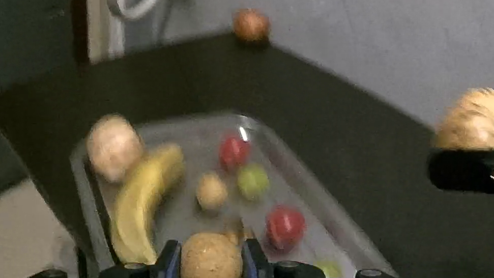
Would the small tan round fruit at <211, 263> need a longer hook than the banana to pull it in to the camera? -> no
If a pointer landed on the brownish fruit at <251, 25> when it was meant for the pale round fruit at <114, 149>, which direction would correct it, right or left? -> left
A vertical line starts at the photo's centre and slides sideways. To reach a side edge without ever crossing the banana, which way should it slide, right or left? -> right
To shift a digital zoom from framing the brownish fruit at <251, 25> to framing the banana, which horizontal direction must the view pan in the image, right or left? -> left
